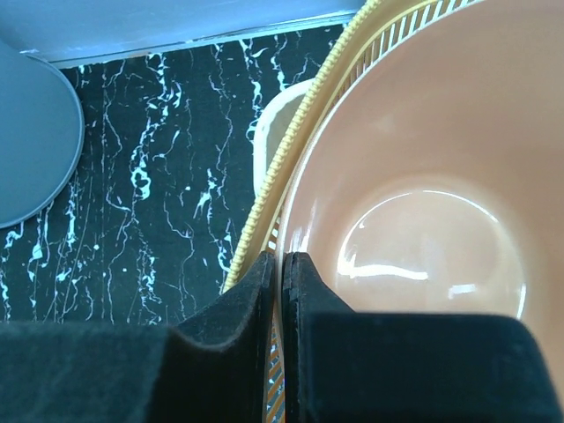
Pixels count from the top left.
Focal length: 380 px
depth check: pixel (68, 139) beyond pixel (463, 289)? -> yes
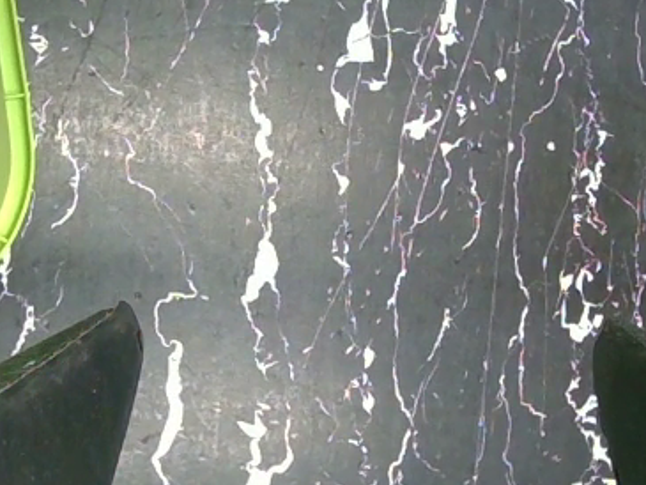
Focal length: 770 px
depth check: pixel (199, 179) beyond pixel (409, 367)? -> no
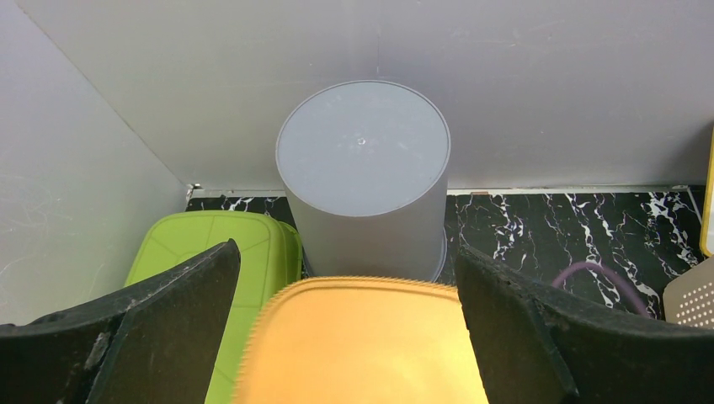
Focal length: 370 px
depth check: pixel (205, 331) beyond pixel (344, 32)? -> no
